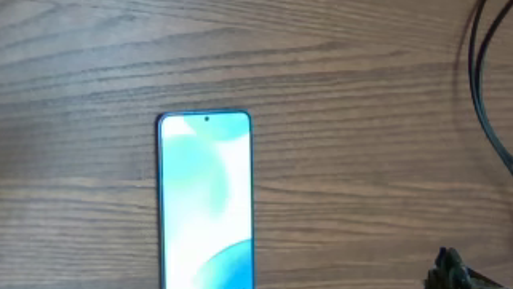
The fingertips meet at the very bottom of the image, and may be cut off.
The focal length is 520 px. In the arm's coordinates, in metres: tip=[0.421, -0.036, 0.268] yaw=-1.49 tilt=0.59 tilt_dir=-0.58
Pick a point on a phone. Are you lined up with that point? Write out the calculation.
Phone: at (206, 187)
Where the gripper would land: (27, 149)
Offset right in the image ≈ 0.129 m
Offset up in the image ≈ -0.032 m
Image right, in the arm's axes = (cos(yaw), sin(yaw)) = (cos(-1.49), sin(-1.49)) = (0.081, -0.997)
Image up, in the arm's axes = (-sin(yaw), cos(yaw)) = (0.997, 0.081)
Move = offset right × image right + offset up × image up = 0.129 × (0.081, -0.997) + (-0.032) × (0.997, 0.081) = (-0.021, -0.131) m
Target = tip + move = (0.421, -0.036) + (-0.021, -0.131) = (0.400, -0.167) m
Distance to move = √((-0.021)² + (-0.131)²) = 0.133 m
Lined up (within 0.02 m)? 0.133 ≥ 0.02, so no
